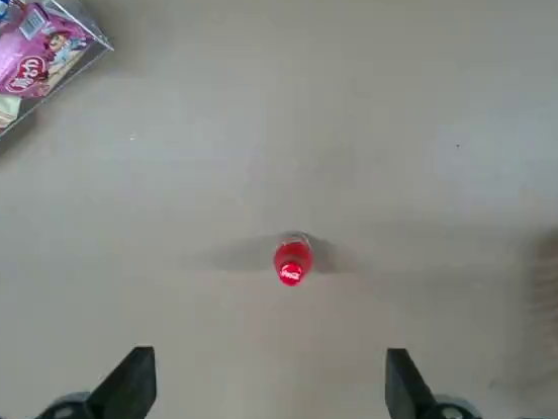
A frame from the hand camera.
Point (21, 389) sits 67.3 cm from the camera.
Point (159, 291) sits 64.7 cm from the camera.
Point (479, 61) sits 59.3 cm from the camera.
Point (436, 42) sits 59.5 cm from the camera.
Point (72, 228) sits 64.7 cm from the camera.
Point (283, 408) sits 65.0 cm from the camera.
